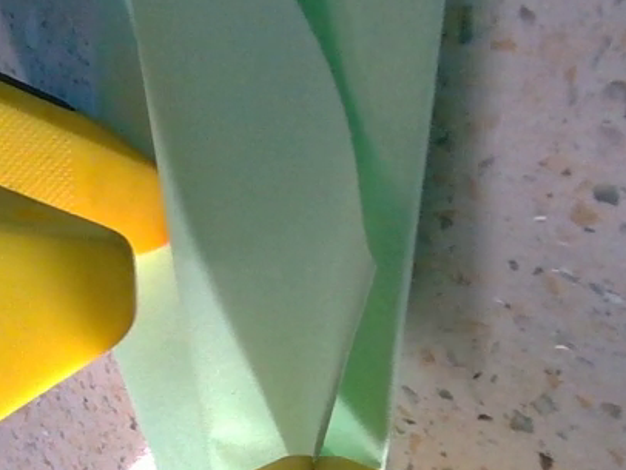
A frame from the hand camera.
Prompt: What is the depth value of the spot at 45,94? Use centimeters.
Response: Roughly 13.8 centimeters from the viewpoint.

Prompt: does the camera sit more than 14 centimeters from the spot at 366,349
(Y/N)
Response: N

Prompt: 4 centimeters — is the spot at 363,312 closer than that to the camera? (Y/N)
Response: N

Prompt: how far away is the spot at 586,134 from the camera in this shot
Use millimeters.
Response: Roughly 70 millimeters from the viewpoint.

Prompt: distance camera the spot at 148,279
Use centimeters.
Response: It's 13.0 centimeters away.

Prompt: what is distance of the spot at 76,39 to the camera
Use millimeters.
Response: Estimated at 142 millimeters.

